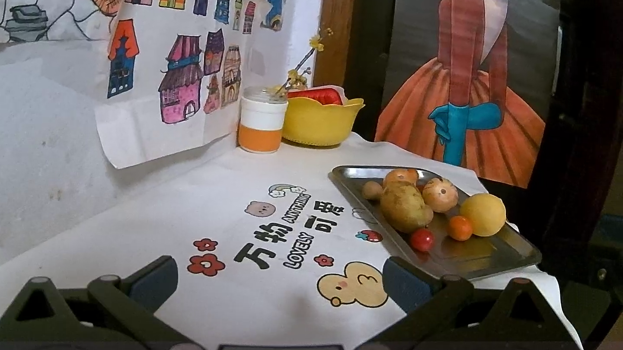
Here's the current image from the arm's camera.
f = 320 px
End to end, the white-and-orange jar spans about 4.9 in.
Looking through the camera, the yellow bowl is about 23.8 in away.
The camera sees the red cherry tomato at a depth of 12.3 in.
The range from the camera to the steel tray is 12.1 in.
